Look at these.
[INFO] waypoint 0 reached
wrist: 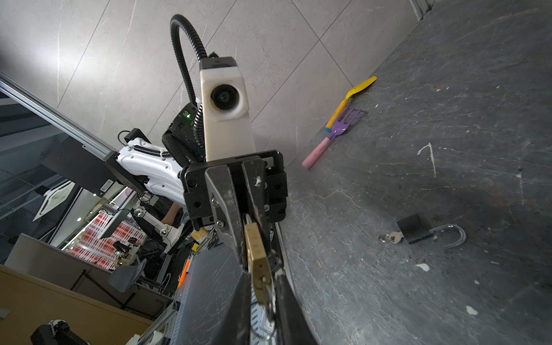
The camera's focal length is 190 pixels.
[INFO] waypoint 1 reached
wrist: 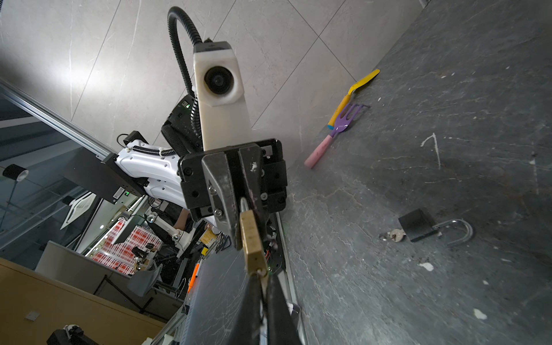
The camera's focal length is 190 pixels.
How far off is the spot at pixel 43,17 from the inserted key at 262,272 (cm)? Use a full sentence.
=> The spot at pixel 43,17 lies at a distance from the inserted key at 262,272 of about 91.9 centimeters.
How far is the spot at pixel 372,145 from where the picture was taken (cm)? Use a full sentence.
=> The spot at pixel 372,145 has a depth from the camera of 40.1 centimeters.
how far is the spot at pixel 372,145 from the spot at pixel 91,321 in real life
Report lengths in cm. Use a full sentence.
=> A string stretched from the spot at pixel 91,321 to the spot at pixel 372,145 would measure 260.8 centimeters.
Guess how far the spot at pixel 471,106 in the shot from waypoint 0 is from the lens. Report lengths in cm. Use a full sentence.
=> The spot at pixel 471,106 in the shot from waypoint 0 has a depth from the camera of 30.5 centimeters.
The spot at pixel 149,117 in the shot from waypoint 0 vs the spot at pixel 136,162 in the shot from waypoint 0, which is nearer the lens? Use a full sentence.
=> Comparing the spot at pixel 149,117 in the shot from waypoint 0 and the spot at pixel 136,162 in the shot from waypoint 0, the smaller distance from the camera belongs to the spot at pixel 136,162 in the shot from waypoint 0.
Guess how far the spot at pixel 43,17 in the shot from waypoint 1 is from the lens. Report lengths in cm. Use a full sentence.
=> The estimated depth of the spot at pixel 43,17 in the shot from waypoint 1 from the camera is 56.0 centimeters.
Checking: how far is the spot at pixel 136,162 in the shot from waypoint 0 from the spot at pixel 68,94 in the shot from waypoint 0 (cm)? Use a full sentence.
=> The vector from the spot at pixel 136,162 in the shot from waypoint 0 to the spot at pixel 68,94 in the shot from waypoint 0 has a length of 49.4 centimeters.
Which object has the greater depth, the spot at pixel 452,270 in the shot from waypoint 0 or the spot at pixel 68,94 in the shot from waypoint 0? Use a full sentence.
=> Between the spot at pixel 452,270 in the shot from waypoint 0 and the spot at pixel 68,94 in the shot from waypoint 0, the more distant from the lens is the spot at pixel 68,94 in the shot from waypoint 0.
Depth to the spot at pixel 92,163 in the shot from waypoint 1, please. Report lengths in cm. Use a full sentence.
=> In camera coordinates, the spot at pixel 92,163 in the shot from waypoint 1 has a depth of 80.1 centimeters.
